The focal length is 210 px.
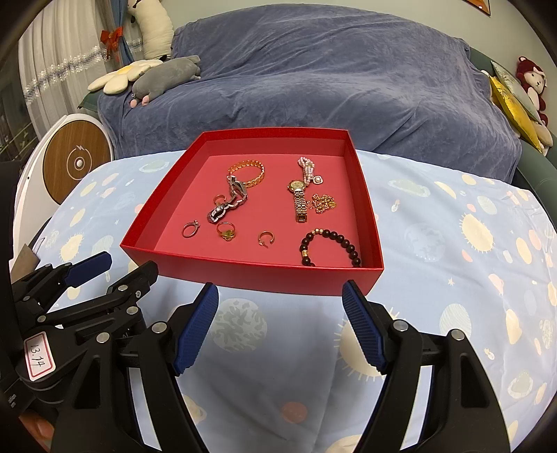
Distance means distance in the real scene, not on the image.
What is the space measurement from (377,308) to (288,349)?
0.331ft

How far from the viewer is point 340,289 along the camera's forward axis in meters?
0.17

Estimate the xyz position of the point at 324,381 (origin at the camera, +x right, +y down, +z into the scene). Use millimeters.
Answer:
(36, 120, 132)

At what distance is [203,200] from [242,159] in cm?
10.7

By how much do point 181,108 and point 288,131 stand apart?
28.34 inches

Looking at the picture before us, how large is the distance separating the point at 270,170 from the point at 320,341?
9.46 inches

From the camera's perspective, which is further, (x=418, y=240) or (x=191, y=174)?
(x=191, y=174)

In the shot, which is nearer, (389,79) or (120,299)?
(120,299)

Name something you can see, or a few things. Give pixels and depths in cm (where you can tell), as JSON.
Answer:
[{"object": "silver ring", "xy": [190, 229]}, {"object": "dark bead bracelet", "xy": [329, 245]}, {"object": "gold chain", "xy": [323, 202]}, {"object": "red box", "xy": [254, 275], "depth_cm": 16.8}]

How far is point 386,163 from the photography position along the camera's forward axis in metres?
0.30

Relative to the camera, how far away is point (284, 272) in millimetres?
158

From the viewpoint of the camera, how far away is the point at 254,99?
0.70 metres

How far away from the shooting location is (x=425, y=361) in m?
0.06

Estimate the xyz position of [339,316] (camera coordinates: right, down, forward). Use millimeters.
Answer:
(53, 77, 169)

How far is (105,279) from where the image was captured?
0.656 feet

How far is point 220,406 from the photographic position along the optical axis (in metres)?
0.12

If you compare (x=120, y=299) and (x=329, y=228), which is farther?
(x=329, y=228)

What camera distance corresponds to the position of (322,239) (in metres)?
0.22
